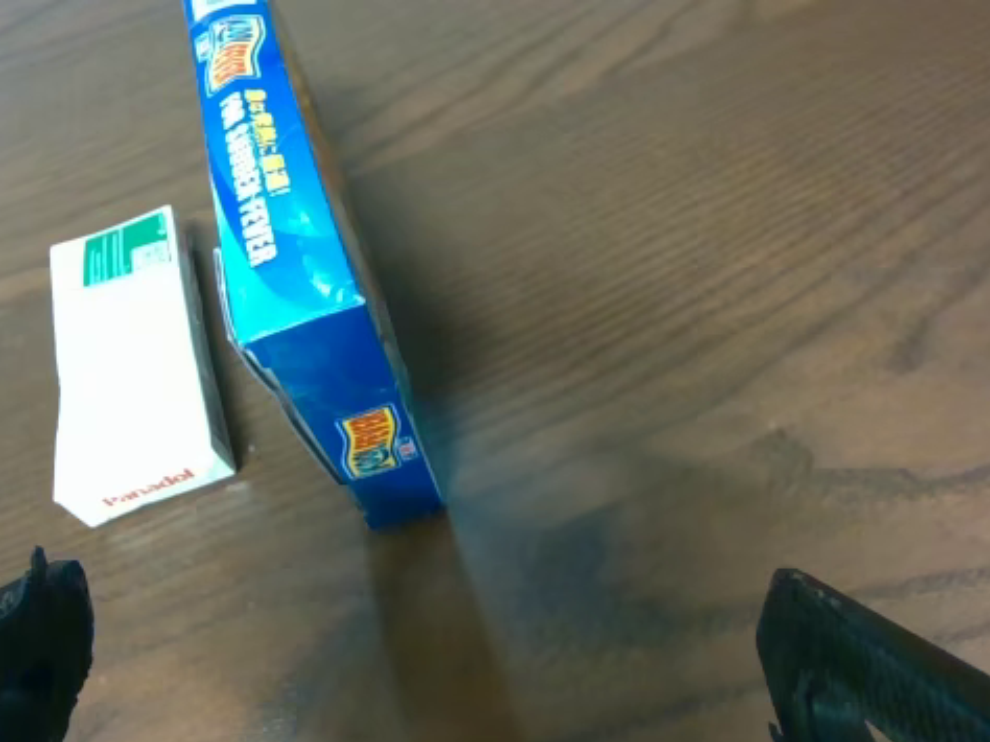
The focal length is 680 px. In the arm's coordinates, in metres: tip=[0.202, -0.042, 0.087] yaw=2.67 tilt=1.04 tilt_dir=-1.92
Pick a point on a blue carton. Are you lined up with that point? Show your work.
Blue carton: pixel (301, 304)
Where the gripper would land if lowered vertically: (498, 721)
Error right in the picture ≈ -0.021 m
Error up in the picture ≈ 0.054 m
Picture right, in the arm's axes = (cos(yaw), sin(yaw)) = (cos(2.67), sin(2.67)) = (-0.891, 0.454)
Picture up, in the arm's axes = (-sin(yaw), cos(yaw)) = (-0.454, -0.891)
Move = error right · picture right + error up · picture up = -0.021 · (-0.891, 0.454) + 0.054 · (-0.454, -0.891) = (-0.006, -0.058) m
Target = tip + move = (0.202, -0.042) + (-0.006, -0.058) = (0.196, -0.100) m
Length of the move = √((-0.006)² + (-0.058)²) = 0.058 m
Lined up (within 0.02 m)? 0.058 ≥ 0.02, so no
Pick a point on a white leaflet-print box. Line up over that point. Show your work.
White leaflet-print box: pixel (140, 442)
Where the gripper would land if lowered vertically: (498, 721)
Error right in the picture ≈ -0.105 m
Error up in the picture ≈ 0.076 m
Picture right, in the arm's axes = (cos(yaw), sin(yaw)) = (cos(2.67), sin(2.67)) = (-0.891, 0.454)
Picture up, in the arm's axes = (-sin(yaw), cos(yaw)) = (-0.454, -0.891)
Move = error right · picture right + error up · picture up = -0.105 · (-0.891, 0.454) + 0.076 · (-0.454, -0.891) = (0.059, -0.115) m
Target = tip + move = (0.202, -0.042) + (0.059, -0.115) = (0.261, -0.157) m
Length of the move = √(0.059² + (-0.115)²) = 0.129 m
Already lined up (within 0.02 m)? 0.129 ≥ 0.02, so no
